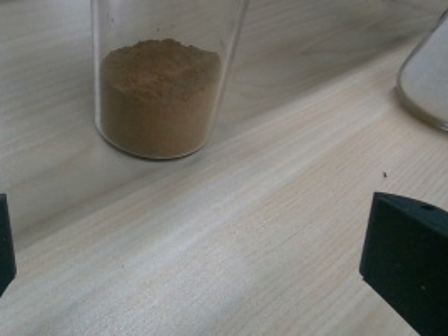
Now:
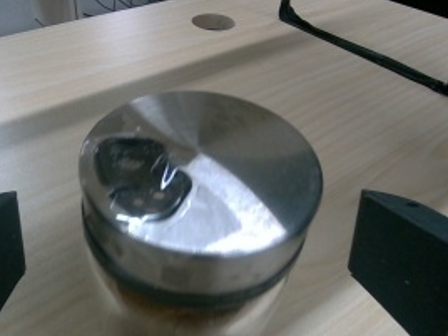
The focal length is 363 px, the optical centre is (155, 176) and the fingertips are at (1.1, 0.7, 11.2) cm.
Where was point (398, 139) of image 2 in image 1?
[340, 19]
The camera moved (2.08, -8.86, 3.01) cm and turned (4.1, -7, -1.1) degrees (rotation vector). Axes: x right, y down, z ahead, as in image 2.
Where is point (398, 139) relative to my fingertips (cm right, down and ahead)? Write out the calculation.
In image 1: (340, 19)
Lens distortion: small
With the camera's turn undone = (340, 19) rotated by (-4.1, 7, 1.1) degrees = (396, 43)
Shift in y = 43 - 139 = -96 px
Pixels from centre = 43 - 176 = -133 px
Depth = (focal length * move down - pixels from centre * move ahead) / shift = (363 * (-8.86) - (-133) * 3.01) / (-96) = (-3216.18 - (-400.33)) / (-96) = -2815.85 / (-96) = 29.3 cm
Right of the camera: about 19.8 cm
Down from the camera: about -3.0 cm
Offset = (right, down, depth) - fingertips = (19.8, -3.0, 29.3) - (1.1, 0.7, 11.2) = (18.7, -3.7, 18.1) cm
Between the fingers? no
